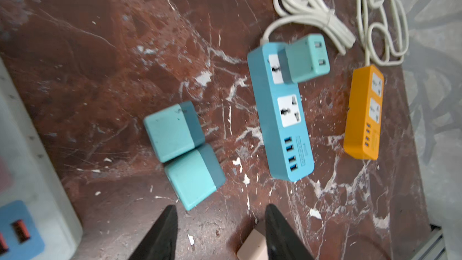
Q: Could a parallel gripper set to 24 mm close around the blue power strip at (282, 124)? True or false?
A: false
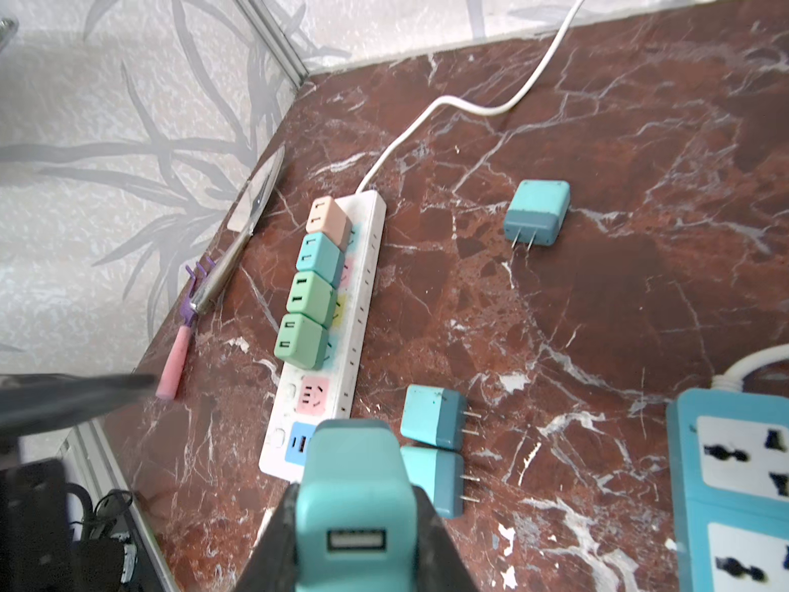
Q: Could a parallel gripper set to 20 mm close around the teal plug at (540, 200)? True or false?
A: false
